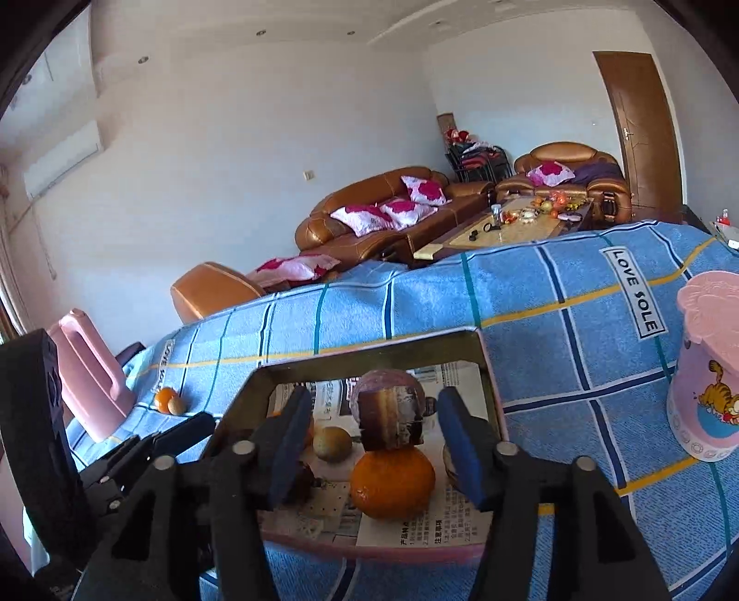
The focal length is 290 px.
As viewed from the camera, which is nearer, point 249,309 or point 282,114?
point 249,309

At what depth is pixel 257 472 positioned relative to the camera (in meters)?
0.06

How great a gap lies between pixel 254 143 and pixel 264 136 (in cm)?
13.4

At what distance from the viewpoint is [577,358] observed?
180mm

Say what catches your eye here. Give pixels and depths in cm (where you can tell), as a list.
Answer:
- orange (392,481): 12.9 cm
- pink cup (709,375)

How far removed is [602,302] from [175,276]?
2508 mm

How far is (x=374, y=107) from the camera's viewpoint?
280.5 cm

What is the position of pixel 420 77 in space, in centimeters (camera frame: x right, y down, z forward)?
(73.3, -370.2, 316.5)

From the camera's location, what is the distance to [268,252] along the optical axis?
7.892ft

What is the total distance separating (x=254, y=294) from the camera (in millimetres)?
1089

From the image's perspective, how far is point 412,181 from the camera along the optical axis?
284.7 centimetres

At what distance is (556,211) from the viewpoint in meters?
1.36

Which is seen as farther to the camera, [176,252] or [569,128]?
[569,128]

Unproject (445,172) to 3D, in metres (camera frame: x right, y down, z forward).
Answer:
(1.063, -2.131, 3.682)

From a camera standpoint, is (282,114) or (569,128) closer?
(282,114)

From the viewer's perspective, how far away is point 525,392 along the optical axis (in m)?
0.18

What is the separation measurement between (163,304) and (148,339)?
1.057 ft

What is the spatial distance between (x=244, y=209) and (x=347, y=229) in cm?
93.8
